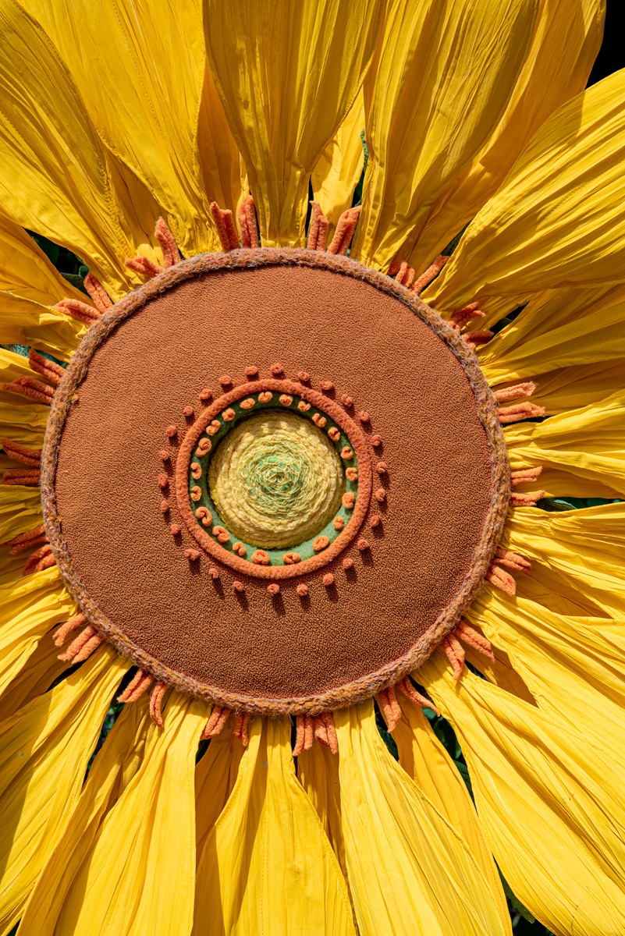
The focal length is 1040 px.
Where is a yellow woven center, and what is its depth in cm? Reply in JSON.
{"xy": [276, 480], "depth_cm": 88.3}
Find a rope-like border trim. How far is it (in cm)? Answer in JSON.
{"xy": [479, 554], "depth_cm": 89.5}
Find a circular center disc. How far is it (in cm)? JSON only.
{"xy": [274, 477], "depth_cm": 88.4}
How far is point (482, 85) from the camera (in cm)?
84.0
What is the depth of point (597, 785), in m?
0.864
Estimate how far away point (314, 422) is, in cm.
88.9
